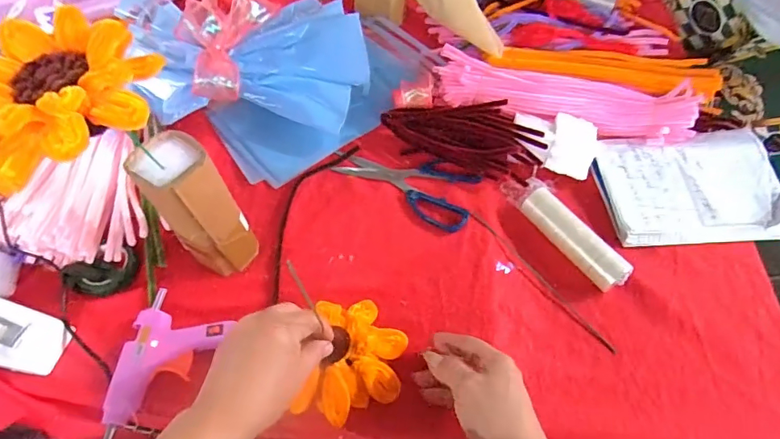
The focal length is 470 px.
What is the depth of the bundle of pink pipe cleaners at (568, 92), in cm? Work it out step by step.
Endpoints: (435, 71), (698, 115)
Real size ≈ 32.7 cm
Size in pixels = √((698 − 435)² + (115 − 71)²) = 267 px
Depth = focal length × real size ÷ size in pixels = 470 × 32.7 ÷ 267 = 57.6 cm
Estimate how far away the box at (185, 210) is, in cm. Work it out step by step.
Endpoints: (149, 139), (245, 268)
Real size ≈ 15.2 cm
Size in pixels = √((245 − 149)² + (268 − 139)²) = 161 px
Depth = focal length × real size ÷ size in pixels = 470 × 15.2 ÷ 161 = 44.4 cm
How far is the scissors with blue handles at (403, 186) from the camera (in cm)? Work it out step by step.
Endpoints: (331, 169), (467, 210)
Real size ≈ 16.7 cm
Size in pixels = √((467 − 331)² + (210 − 169)²) = 142 px
Depth = focal length × real size ÷ size in pixels = 470 × 16.7 ÷ 142 = 55.3 cm
